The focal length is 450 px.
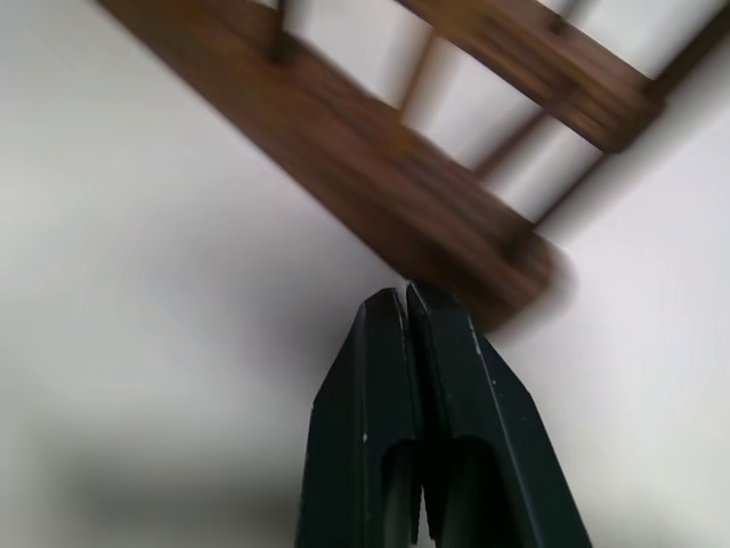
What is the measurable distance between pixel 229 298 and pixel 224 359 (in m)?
0.01

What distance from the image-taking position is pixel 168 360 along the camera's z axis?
0.323 ft

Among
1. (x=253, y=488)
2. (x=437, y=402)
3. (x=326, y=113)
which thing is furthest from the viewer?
(x=326, y=113)

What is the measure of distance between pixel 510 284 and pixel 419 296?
0.03 metres

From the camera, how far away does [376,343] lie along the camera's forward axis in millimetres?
70

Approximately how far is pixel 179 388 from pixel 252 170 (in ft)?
0.20

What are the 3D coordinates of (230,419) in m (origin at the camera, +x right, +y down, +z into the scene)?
(-0.027, 0.031, 0.094)

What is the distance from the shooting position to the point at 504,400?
0.207 ft

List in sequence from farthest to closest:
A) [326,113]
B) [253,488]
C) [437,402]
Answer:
[326,113], [253,488], [437,402]

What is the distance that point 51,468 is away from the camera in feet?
0.28

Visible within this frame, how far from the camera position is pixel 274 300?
0.359 ft

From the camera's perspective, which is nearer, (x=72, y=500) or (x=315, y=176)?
(x=72, y=500)

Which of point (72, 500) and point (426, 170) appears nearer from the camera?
point (72, 500)

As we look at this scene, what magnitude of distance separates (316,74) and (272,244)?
0.163 ft

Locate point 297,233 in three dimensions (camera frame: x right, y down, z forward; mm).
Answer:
(-16, -11, 119)

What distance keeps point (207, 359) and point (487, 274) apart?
0.216ft

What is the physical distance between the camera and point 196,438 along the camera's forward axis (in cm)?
9.2

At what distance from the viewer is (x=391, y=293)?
0.09 m

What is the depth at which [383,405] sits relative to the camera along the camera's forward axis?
0.200 ft

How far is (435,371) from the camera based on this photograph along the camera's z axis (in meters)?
0.07

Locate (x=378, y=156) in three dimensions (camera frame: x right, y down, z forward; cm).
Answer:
(0.5, -3.0, 11.6)

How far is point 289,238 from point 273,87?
4.5 cm
